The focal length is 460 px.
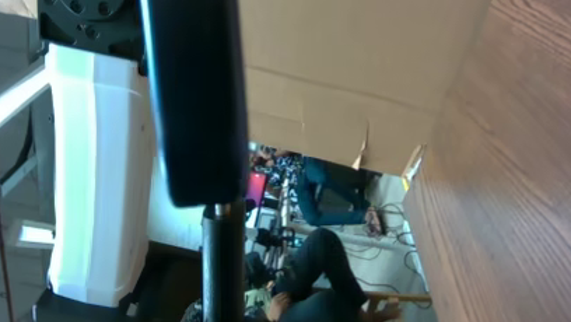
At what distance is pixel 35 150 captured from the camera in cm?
376.0

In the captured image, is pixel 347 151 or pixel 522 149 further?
pixel 347 151

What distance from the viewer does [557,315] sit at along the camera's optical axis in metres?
0.46

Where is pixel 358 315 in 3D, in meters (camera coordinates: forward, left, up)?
(2.374, -0.369, -0.793)

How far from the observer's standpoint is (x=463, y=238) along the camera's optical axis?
655mm

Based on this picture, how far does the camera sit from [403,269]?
3.09 metres

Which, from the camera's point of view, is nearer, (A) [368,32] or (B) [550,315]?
(B) [550,315]

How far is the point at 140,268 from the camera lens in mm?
336

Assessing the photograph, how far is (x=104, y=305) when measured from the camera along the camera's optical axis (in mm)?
298

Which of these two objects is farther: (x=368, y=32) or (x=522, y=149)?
(x=368, y=32)

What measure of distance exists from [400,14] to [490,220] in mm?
360

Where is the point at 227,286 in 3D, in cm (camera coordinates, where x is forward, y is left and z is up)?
(7.6, 1.0, -2.1)

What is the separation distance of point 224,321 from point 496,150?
0.62 metres

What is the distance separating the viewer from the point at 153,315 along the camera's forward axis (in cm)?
31.9

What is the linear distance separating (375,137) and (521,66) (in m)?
0.31

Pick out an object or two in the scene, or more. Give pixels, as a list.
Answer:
- phone (193, 51)

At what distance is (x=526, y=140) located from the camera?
1.852ft

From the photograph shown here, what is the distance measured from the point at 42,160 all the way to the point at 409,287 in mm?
3177
